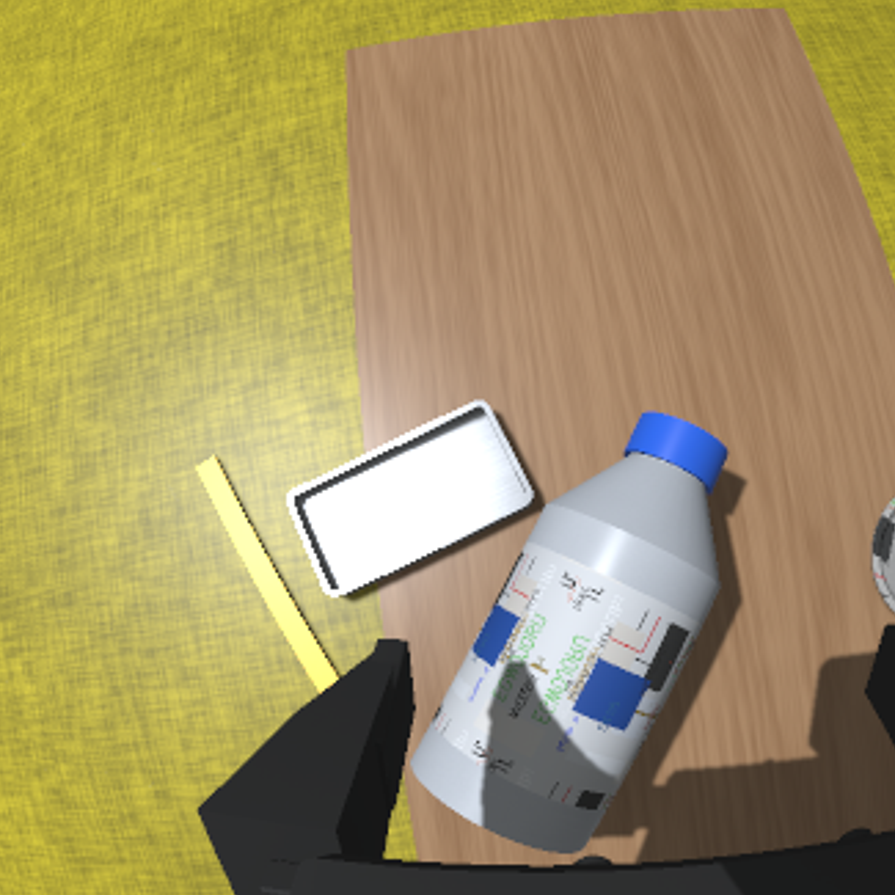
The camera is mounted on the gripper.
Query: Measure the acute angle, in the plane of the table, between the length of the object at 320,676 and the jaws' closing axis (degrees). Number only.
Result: 56
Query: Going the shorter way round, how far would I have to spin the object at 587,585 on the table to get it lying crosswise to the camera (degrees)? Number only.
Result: 62
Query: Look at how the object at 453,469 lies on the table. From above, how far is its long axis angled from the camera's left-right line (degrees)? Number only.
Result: 25
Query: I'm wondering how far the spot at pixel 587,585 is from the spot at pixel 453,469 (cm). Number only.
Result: 8
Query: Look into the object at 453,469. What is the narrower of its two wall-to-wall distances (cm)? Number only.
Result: 4
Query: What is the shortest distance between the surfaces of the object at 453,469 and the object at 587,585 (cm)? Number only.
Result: 1
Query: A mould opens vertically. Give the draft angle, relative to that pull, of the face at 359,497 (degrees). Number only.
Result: 90
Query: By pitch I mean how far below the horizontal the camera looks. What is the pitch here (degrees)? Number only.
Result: 76
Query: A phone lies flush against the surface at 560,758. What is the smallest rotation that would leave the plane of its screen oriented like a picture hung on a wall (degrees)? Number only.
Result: 77
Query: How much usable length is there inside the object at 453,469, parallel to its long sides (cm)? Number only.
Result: 7
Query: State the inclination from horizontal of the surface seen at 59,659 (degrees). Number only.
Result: 0
